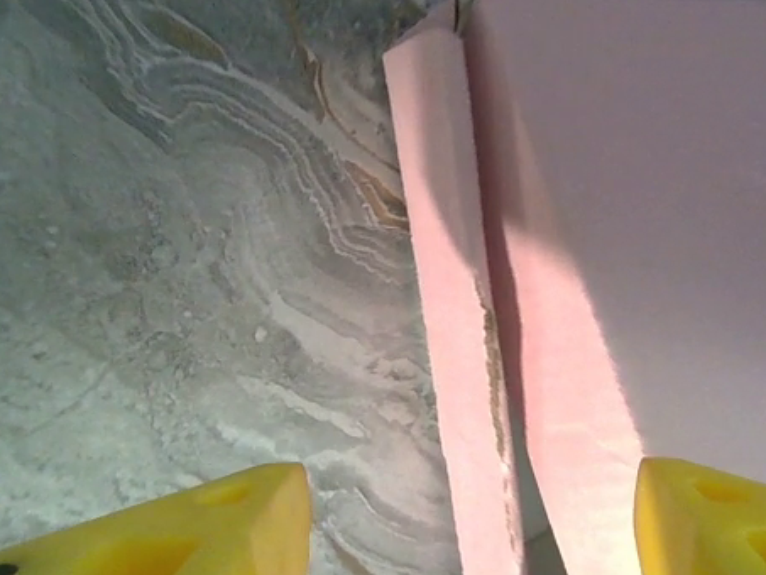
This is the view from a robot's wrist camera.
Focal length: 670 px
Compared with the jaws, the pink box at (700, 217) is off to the right.
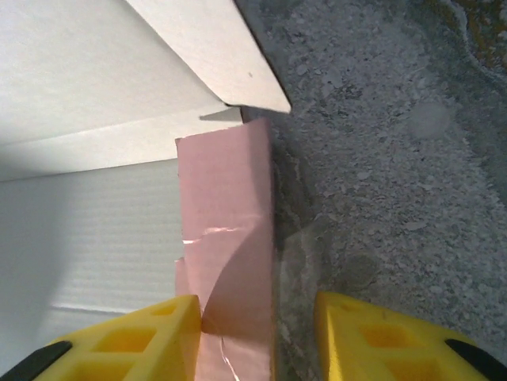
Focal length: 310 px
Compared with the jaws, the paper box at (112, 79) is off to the left.
